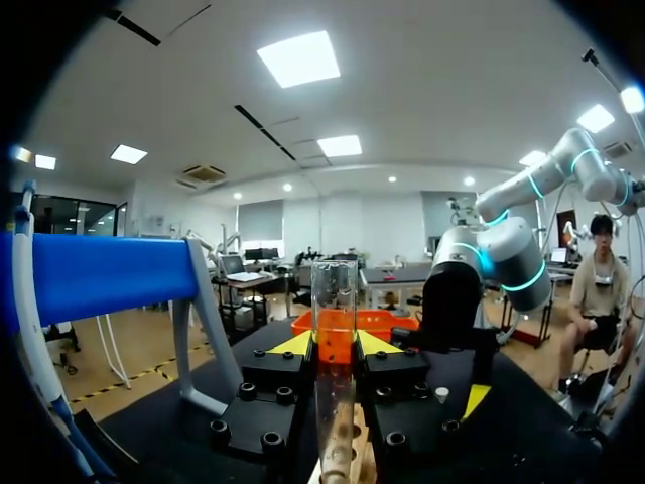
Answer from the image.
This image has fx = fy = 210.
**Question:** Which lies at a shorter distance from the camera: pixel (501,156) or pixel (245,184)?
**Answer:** Pixel (501,156) is closest.

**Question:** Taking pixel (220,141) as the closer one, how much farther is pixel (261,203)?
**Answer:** Close to 3.20 m.

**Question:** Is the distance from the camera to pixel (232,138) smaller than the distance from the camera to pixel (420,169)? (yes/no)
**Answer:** Yes

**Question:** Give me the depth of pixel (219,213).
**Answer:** I'd estimate 5.43 m.

